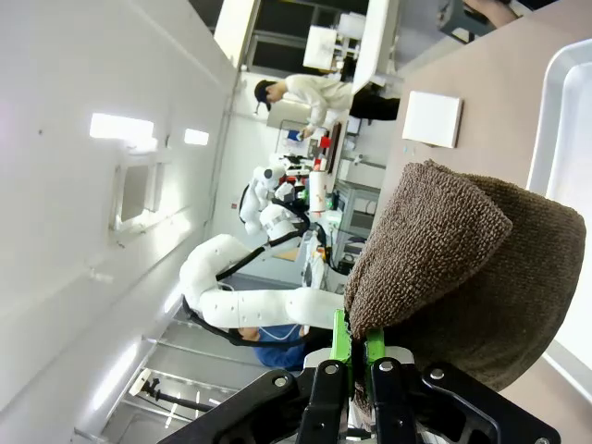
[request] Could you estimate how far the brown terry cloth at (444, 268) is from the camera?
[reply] 10 centimetres
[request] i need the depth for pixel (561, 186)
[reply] 31 centimetres
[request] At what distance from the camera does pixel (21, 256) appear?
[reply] 151 centimetres
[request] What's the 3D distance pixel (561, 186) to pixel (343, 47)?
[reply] 471 centimetres
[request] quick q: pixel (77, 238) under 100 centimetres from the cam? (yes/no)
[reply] No
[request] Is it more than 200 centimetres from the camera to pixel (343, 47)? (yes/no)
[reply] Yes
